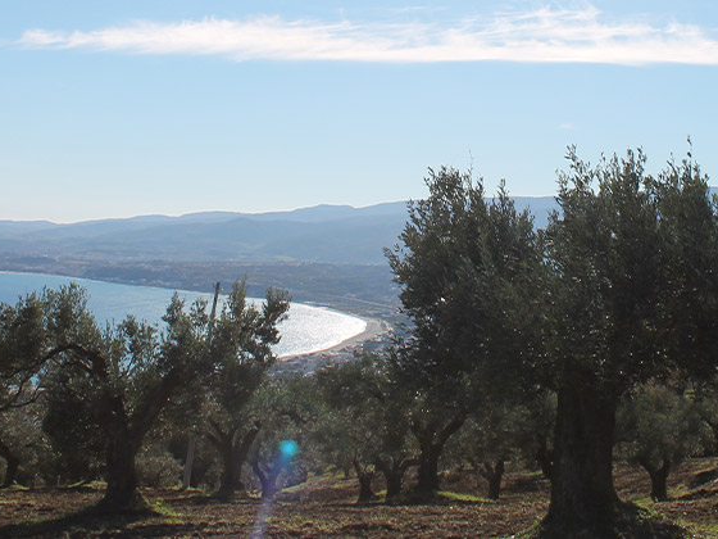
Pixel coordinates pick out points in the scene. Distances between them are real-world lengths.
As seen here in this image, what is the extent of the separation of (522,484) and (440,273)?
23.7 metres

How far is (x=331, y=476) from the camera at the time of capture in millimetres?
60324

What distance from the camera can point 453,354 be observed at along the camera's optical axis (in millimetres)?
17534

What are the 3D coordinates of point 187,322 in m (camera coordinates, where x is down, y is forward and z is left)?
(1.53, 23.32, 4.87)

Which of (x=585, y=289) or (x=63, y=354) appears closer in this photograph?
(x=585, y=289)

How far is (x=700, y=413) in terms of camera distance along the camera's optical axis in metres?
34.5

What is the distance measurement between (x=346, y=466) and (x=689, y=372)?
80.2 feet

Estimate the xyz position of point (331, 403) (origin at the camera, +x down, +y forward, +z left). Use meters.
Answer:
(6.02, 35.73, 1.16)

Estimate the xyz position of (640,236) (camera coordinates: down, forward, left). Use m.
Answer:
(-0.62, 14.44, -5.31)

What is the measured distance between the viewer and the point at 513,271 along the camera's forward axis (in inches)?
694

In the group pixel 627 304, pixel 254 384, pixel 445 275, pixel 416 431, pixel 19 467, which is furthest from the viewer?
pixel 19 467

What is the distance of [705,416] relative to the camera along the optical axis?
3573 cm

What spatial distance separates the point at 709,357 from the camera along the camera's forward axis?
14237 mm

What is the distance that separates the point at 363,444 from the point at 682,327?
21012 millimetres

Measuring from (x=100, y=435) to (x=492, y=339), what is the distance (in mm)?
15519

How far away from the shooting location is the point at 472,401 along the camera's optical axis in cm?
1954

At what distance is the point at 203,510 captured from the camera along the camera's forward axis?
87.6 ft

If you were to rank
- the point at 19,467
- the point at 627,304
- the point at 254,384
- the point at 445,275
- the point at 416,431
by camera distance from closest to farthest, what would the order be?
the point at 627,304 < the point at 445,275 < the point at 254,384 < the point at 416,431 < the point at 19,467

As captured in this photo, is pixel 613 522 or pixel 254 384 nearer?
pixel 613 522

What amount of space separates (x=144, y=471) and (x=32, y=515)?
22156 millimetres

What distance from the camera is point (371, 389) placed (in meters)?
32.8

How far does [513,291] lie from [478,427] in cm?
1598

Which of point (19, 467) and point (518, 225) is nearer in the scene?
point (518, 225)
